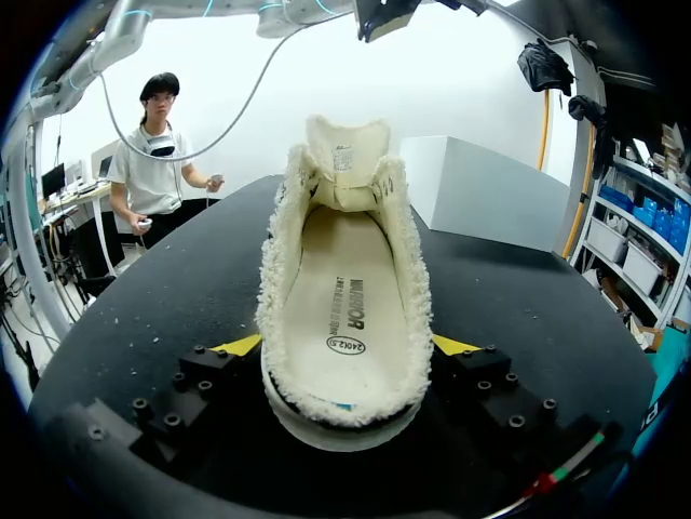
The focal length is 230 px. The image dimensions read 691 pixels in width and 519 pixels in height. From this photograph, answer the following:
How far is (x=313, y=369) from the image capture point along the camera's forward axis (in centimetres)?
8.3

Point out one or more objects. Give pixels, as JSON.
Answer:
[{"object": "tongue", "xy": [346, 162]}, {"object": "insole", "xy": [346, 293]}]

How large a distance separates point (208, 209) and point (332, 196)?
0.267 metres

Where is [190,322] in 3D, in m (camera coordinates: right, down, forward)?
(-0.107, 0.044, 0.124)

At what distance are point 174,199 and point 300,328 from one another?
1227 millimetres

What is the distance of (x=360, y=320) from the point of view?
0.373 feet

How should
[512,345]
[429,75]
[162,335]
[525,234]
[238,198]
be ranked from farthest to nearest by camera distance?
[429,75]
[238,198]
[525,234]
[512,345]
[162,335]

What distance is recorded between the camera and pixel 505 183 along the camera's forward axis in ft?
0.892

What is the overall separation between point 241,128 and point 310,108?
1.547 ft

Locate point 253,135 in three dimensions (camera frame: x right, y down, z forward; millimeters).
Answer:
(-607, -789, 1230)

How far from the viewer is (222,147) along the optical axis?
1.241 m

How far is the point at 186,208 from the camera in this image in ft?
3.264

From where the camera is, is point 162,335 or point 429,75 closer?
point 162,335

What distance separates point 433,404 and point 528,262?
11.69 inches

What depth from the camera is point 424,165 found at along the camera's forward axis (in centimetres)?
35.3

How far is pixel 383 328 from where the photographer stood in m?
0.108

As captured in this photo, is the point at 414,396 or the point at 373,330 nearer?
the point at 414,396

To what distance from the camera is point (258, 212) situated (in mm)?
325
